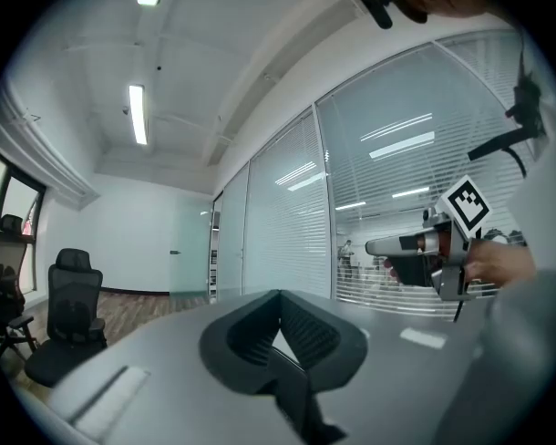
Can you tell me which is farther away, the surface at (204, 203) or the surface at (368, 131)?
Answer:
surface at (204, 203)
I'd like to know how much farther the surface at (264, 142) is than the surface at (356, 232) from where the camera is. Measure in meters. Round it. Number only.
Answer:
0.8
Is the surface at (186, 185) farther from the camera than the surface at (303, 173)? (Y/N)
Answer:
Y.
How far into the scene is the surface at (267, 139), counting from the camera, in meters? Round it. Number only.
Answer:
1.3
